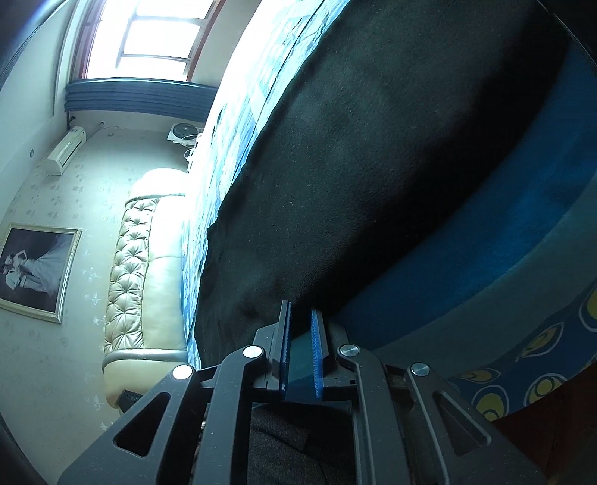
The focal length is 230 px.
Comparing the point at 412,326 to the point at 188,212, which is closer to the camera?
the point at 412,326

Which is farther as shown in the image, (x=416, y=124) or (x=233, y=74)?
(x=233, y=74)

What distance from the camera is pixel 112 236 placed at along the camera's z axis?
1.387 metres

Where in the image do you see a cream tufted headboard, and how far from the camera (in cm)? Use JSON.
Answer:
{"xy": [137, 269], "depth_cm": 117.3}

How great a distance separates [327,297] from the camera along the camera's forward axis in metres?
0.125

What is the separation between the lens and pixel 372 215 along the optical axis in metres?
0.099

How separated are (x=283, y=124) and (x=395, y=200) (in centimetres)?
13.0

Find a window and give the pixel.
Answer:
(156, 33)

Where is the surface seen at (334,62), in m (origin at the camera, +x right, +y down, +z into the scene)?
(0.022, -0.128, 0.115)

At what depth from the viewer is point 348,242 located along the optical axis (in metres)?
0.110

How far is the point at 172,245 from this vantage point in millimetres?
1322

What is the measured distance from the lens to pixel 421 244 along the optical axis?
9.0cm

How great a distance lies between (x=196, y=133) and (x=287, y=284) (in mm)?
2799

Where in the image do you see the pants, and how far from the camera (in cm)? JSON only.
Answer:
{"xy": [373, 168], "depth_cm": 9.7}

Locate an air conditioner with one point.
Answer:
[65,155]

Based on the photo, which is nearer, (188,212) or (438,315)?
(438,315)

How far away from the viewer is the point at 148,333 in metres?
0.966

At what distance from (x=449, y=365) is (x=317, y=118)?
0.158m

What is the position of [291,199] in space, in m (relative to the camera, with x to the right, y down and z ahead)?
(-0.007, -0.036, 0.157)

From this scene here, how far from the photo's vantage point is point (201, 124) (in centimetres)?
240.1
